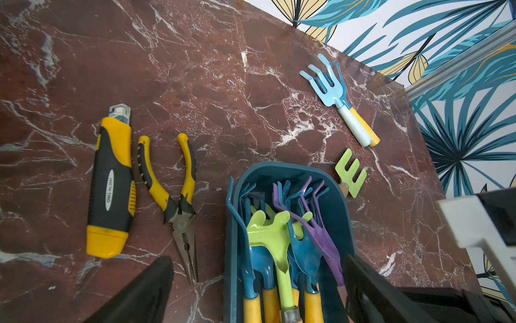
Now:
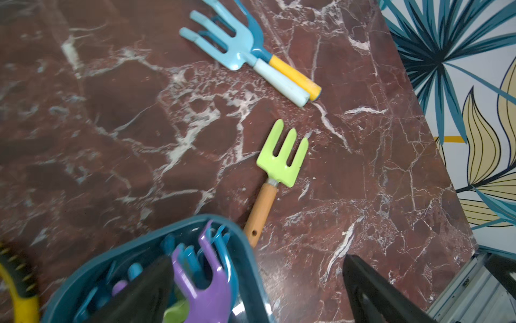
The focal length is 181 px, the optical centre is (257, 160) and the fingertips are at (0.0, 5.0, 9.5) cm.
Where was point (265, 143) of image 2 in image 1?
[340, 159]
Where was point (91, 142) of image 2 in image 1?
[242, 108]
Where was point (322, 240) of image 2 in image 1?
[371, 253]
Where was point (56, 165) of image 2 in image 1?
[222, 111]
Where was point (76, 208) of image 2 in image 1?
[226, 141]
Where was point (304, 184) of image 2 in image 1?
[361, 202]
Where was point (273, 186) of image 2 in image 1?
[346, 188]
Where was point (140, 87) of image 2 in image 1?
[274, 91]
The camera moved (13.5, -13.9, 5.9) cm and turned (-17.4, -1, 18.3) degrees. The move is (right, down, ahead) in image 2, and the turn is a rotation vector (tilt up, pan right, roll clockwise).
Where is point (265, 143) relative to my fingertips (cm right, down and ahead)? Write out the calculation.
Same point in image 1: (340, 159)
Lens distortion: small
Corrected for the turn = (340, 159) rotated by (17.4, 1, -18.3) degrees = (336, 73)
Shift in x = 336 - 265 = 71 px
Pixels from centre = 336 - 257 = 79 px
Depth = (focal length * move right - pixels from centre * move ahead) / shift = (181 * 13.5 - 79 * 5.9) / 71 = (2443.5 - 466.1) / 71 = 1977.4 / 71 = 27.9 cm
Right of the camera = (x - centre x) * depth / focal length = (265 - 257) * 27.9 / 181 = 1.2 cm
Down from the camera = (y - centre y) * depth / focal length = (143 - 160) * 27.9 / 181 = -2.6 cm
Offset = (right, down, depth) - fingertips = (1.2, -2.6, 27.9) - (0.0, 5.0, 9.5) = (1.2, -7.6, 18.4) cm
Between the fingers? no
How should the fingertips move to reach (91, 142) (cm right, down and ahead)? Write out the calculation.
Same point in image 1: (242, 108)
Lens distortion: small
Corrected for the turn = (242, 108) rotated by (17.4, 1, -18.3) degrees = (216, 50)
Shift in x = 216 - 91 = 125 px
Pixels from centre = 216 - 257 = -41 px
Depth = (focal length * move right - pixels from centre * move ahead) / shift = (181 * 13.5 - (-41) * 5.9) / 125 = (2443.5 - (-241.9)) / 125 = 2685.4 / 125 = 21.5 cm
Right of the camera = (x - centre x) * depth / focal length = (91 - 257) * 21.5 / 181 = -19.7 cm
Down from the camera = (y - centre y) * depth / focal length = (142 - 160) * 21.5 / 181 = -2.1 cm
Offset = (right, down, depth) - fingertips = (-19.7, -2.1, 21.5) - (0.0, 5.0, 9.5) = (-19.7, -7.1, 12.0) cm
Between the fingers? no
